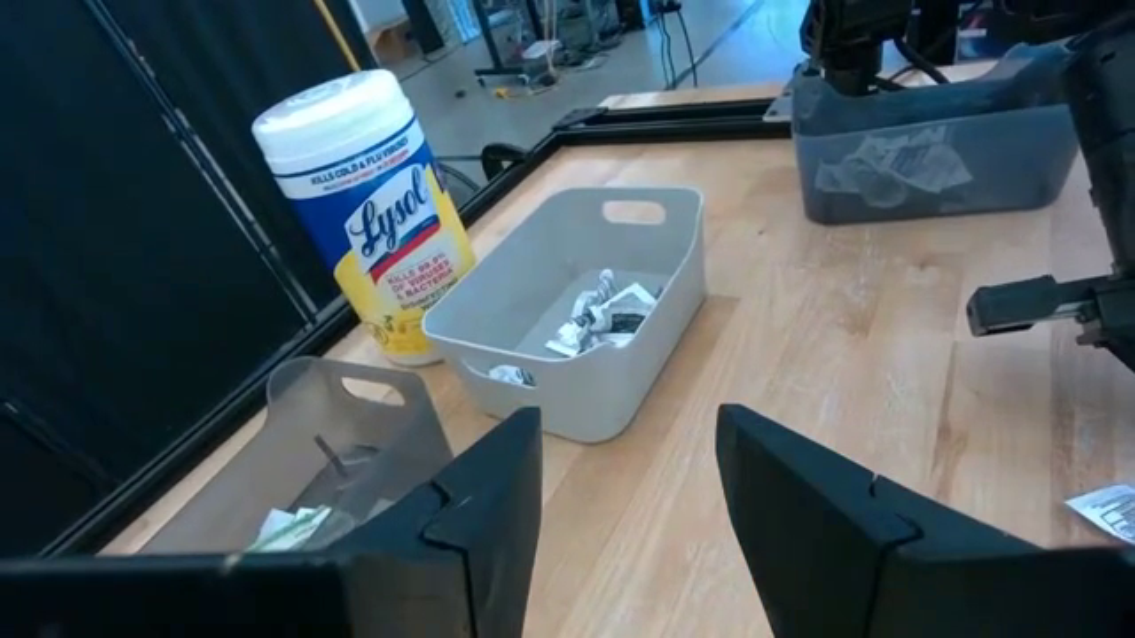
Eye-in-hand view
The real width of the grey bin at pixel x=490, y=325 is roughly 21 centimetres.
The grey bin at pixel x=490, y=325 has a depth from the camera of 44 centimetres.
